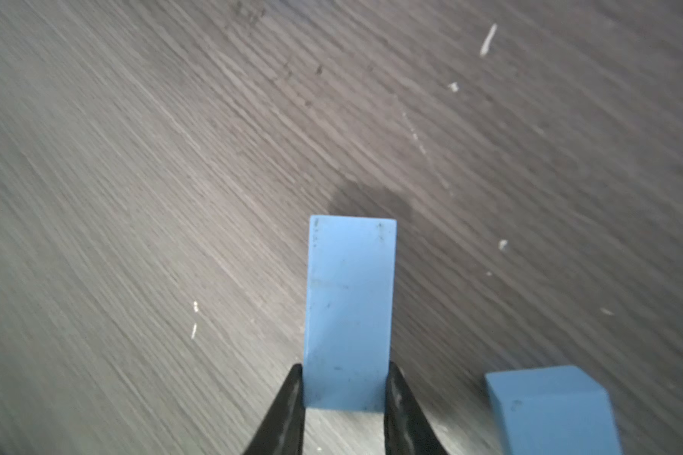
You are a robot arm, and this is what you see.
whats the distance gripper tips -> the light blue block at (351, 258)
(in centimetres) Answer: 4.5 centimetres.
